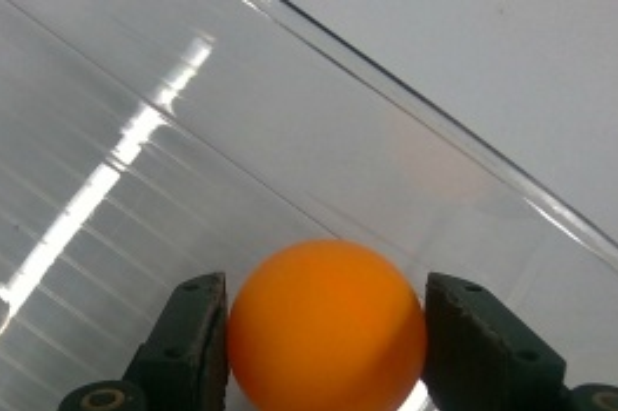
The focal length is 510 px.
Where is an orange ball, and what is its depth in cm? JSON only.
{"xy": [325, 327], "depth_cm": 8.3}
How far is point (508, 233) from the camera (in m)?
0.154
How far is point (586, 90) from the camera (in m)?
0.161
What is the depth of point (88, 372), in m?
0.139
